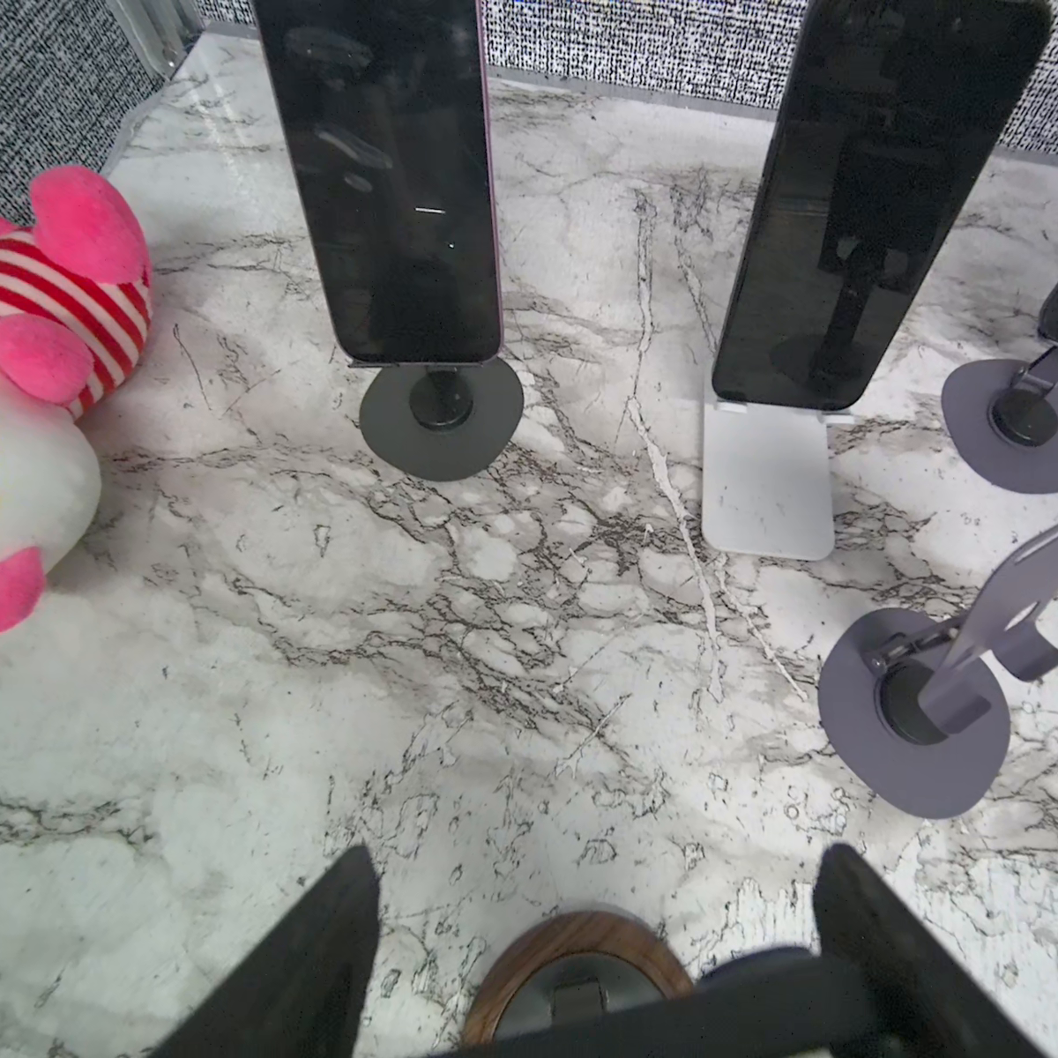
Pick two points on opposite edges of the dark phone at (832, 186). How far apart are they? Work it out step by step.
True size: about 7.1 cm
Edges: (765, 169), (954, 219)
Size in pixels = sqrt((954 - 765)^2 + (219 - 169)^2) = 196 px
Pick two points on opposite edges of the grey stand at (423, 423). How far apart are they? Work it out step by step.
True size: about 8.4 cm
Edges: (360, 428), (520, 416)
Size in pixels = sqrt((520 - 360)^2 + (428 - 416)^2) = 160 px
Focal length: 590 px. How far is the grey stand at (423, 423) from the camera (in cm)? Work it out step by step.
Depth = focal length * true size / size in pixels = 590 * 8.4 / 160 = 31.0 cm
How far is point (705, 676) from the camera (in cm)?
27.3
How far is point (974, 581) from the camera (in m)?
0.29
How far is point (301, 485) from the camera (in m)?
0.30
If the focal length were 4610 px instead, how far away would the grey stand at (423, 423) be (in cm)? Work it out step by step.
Depth = focal length * true size / size in pixels = 4610 * 8.4 / 160 = 242.0 cm
